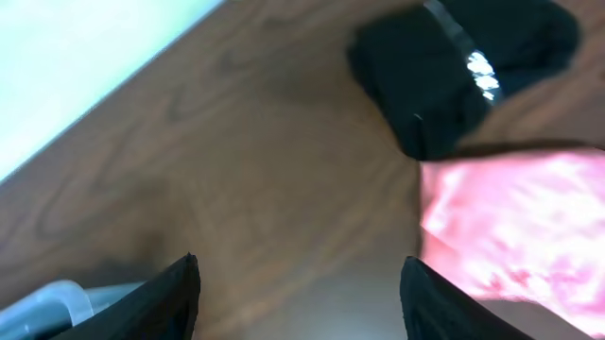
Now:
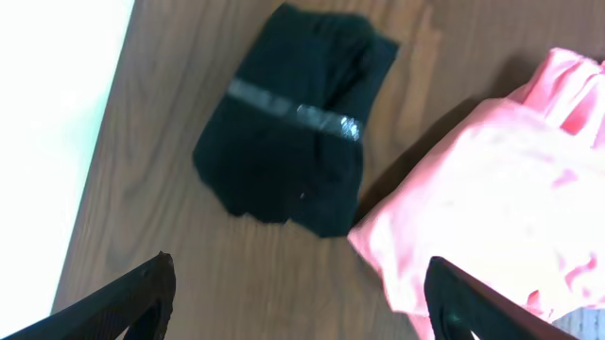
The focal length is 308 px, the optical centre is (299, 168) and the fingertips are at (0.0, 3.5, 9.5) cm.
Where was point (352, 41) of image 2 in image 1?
[558, 36]
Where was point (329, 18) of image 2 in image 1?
[555, 8]
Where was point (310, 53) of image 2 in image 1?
[519, 22]
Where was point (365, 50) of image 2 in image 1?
[560, 50]
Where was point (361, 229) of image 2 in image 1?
[441, 165]
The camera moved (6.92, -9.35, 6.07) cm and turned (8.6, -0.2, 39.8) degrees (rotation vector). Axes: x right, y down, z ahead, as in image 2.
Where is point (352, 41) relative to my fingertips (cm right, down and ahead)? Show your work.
In image 1: (558, 36)
Lens distortion: small
Corrected for the turn = (558, 36) rotated by (-8.6, 0.2, -39.8) degrees = (420, -37)
Shift in y = -37 - 41 = -78 px
Pixels from centre = -37 - 168 = -205 px
Depth = (focal length · move down - pixels from centre · move ahead) / shift = (308 · (-9.35) - (-205) · 6.07) / (-78) = (-2879.8 - (-1244.35)) / (-78) = -1635.45 / (-78) = 21.0 cm
Right of the camera = (x - centre x) · depth / focal length = (352 - 299) · 21.0 / 308 = 3.6 cm
Down from the camera = (y - centre y) · depth / focal length = (41 - 168) · 21.0 / 308 = -8.7 cm
Offset = (right, down, depth) - fingertips = (3.6, -8.7, 21.0) - (0.0, 3.5, 9.5) = (3.6, -12.2, 11.5) cm
If I closed now, would that point be between the fingertips? no
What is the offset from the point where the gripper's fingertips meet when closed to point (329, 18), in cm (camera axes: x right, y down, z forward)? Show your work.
In image 1: (555, 8)
Lens distortion: small
Corrected for the turn = (555, 8) rotated by (-8.6, 0.2, -39.8) degrees = (400, -52)
Shift in x = 400 - 329 = 71 px
Pixels from centre = 400 - 299 = 101 px
Depth = (focal length · move right - pixels from centre · move ahead) / shift = (308 · 6.92 - 101 · 6.07) / 71 = (2131.36 - 613.07) / 71 = 1518.29 / 71 = 21.4 cm
Right of the camera = (x - centre x) · depth / focal length = (329 - 299) · 21.4 / 308 = 2.1 cm
Down from the camera = (y - centre y) · depth / focal length = (18 - 168) · 21.4 / 308 = -10.4 cm
Offset = (right, down, depth) - fingertips = (2.1, -10.4, 21.4) - (0.0, 3.5, 9.5) = (2.1, -13.9, 11.9) cm
If I closed now, would that point be between the fingertips? no
